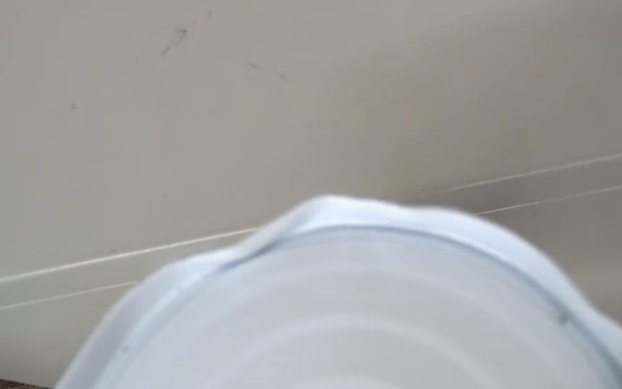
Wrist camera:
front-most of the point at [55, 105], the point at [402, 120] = point at [402, 120]
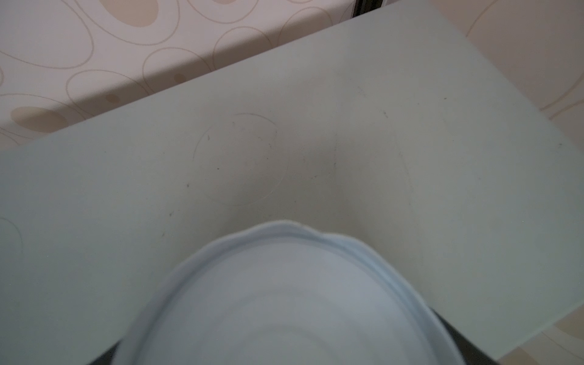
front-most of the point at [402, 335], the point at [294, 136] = point at [402, 335]
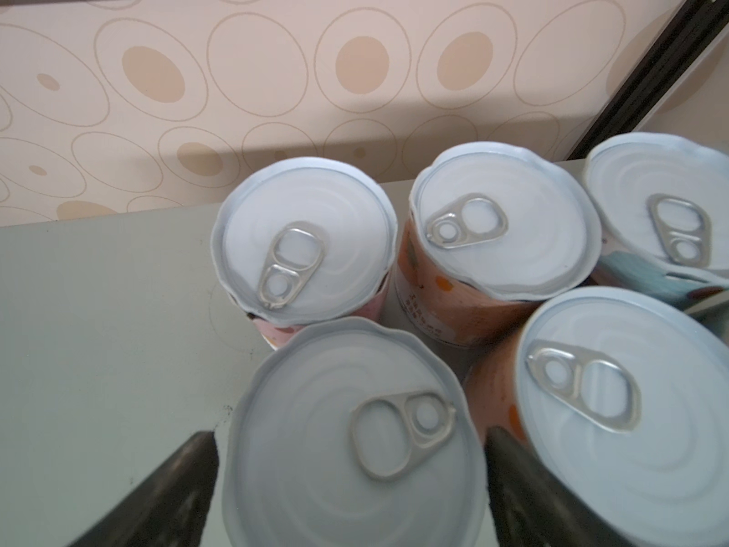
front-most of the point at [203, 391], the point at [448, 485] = point at [448, 485]
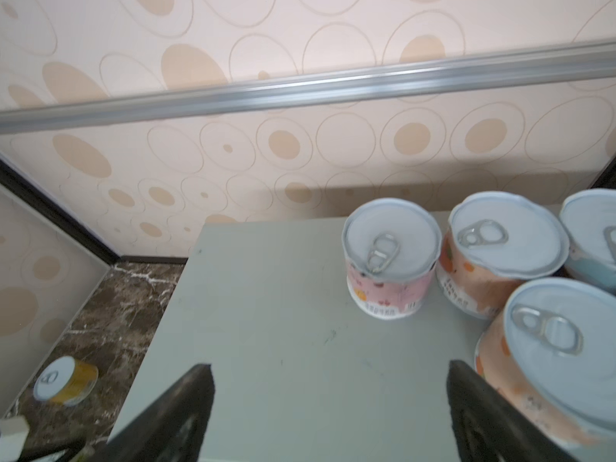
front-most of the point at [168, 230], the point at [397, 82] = point at [397, 82]
